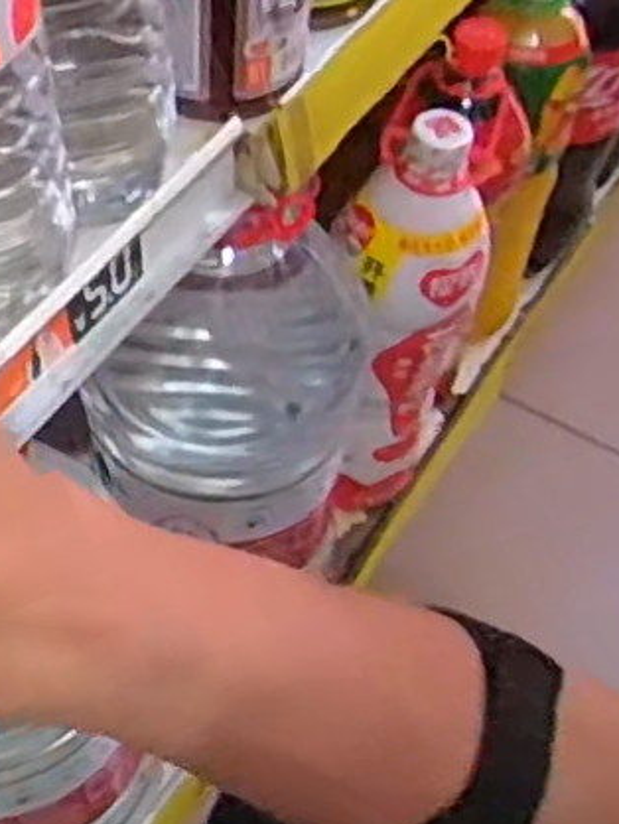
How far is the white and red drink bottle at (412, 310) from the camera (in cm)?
68.7
